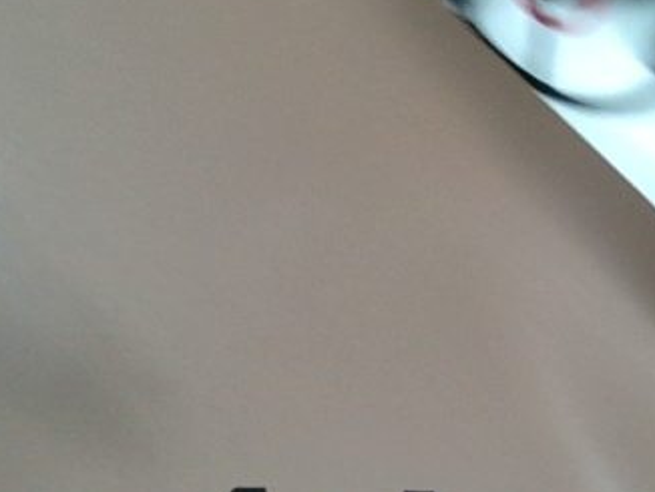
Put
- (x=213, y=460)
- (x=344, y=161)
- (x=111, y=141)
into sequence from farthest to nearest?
(x=344, y=161) > (x=111, y=141) > (x=213, y=460)

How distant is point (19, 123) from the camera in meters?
0.315

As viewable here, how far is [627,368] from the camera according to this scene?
1.139 ft

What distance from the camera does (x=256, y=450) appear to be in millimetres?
303

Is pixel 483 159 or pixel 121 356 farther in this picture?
pixel 483 159

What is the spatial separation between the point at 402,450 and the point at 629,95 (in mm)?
222

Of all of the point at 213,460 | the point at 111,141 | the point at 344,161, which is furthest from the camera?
the point at 344,161

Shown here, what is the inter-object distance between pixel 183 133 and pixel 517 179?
0.496 ft

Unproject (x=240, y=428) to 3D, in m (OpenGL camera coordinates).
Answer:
(-0.034, -0.071, -0.303)

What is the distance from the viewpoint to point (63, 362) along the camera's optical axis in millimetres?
296

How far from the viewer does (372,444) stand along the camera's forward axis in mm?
313

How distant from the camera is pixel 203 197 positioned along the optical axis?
1.063 feet

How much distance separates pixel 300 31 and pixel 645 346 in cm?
21.5

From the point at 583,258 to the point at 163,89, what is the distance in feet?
0.662

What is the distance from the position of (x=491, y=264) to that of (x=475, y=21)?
0.413 ft

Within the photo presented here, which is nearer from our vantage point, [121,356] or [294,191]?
[121,356]

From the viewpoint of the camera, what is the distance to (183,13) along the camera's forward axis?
0.343 meters

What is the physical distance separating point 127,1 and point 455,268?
0.181 meters

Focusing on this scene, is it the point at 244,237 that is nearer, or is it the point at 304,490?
the point at 304,490

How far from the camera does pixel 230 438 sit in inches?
11.87

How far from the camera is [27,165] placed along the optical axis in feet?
1.023

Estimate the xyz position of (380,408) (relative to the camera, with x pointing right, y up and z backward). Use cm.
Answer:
(2.2, -6.7, -31.8)

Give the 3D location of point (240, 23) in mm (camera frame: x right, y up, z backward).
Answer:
(-38, 98, -348)
